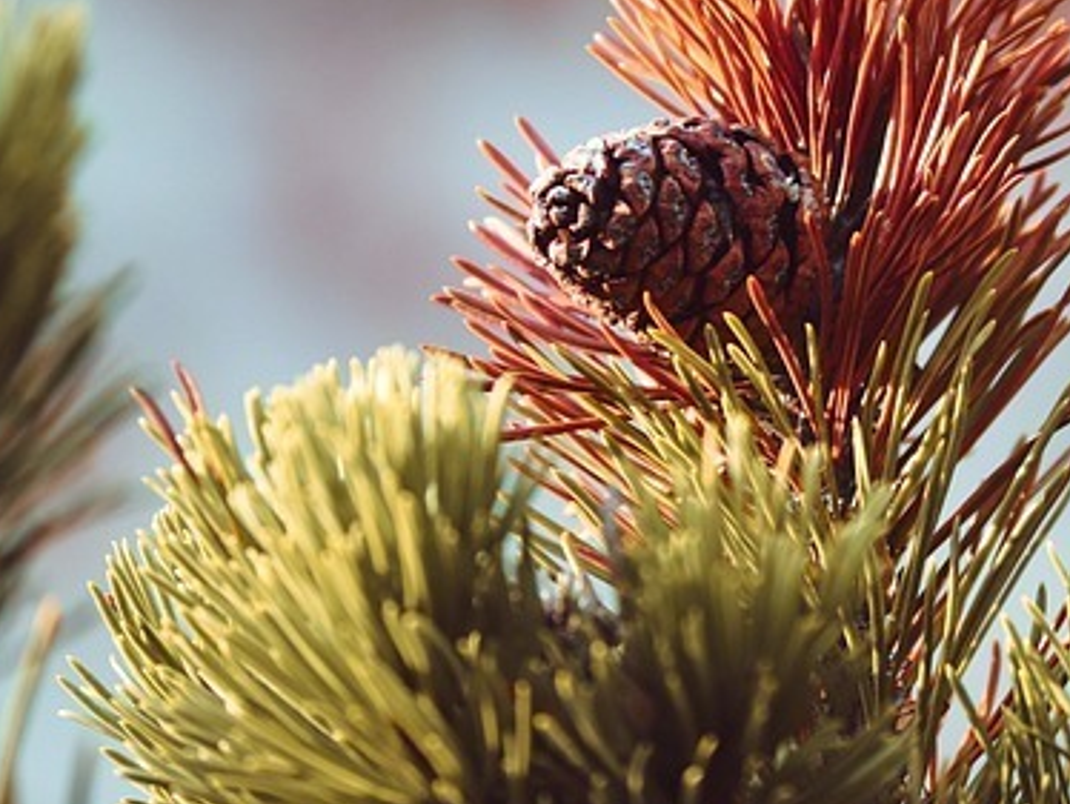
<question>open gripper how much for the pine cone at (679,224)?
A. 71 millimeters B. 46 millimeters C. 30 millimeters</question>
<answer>C</answer>
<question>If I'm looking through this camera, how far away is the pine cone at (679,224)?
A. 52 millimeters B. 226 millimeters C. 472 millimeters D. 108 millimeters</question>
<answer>C</answer>
